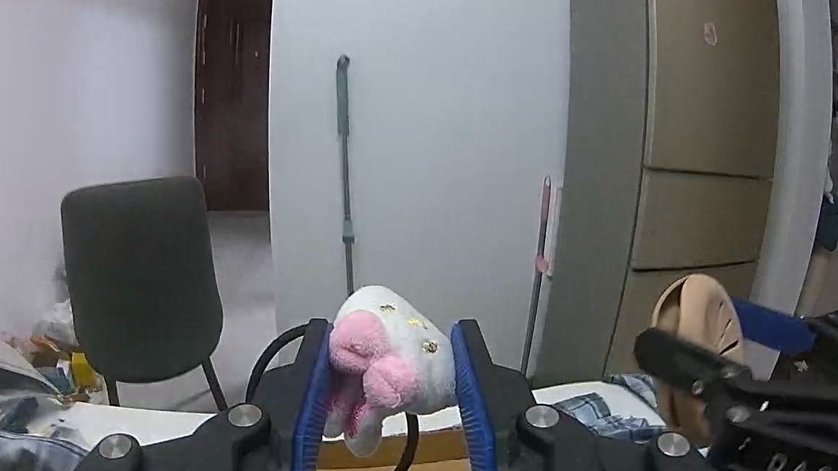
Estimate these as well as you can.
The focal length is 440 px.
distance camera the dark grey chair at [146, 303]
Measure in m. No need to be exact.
Approximately 0.92m.

